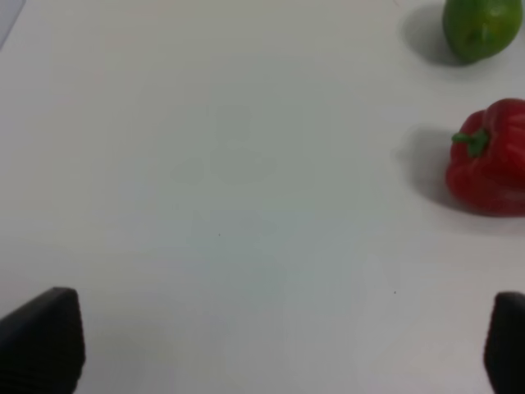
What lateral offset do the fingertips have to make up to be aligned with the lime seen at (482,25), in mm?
Around 177 mm right.
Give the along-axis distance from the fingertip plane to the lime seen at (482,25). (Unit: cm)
Looks like 33.7 cm.
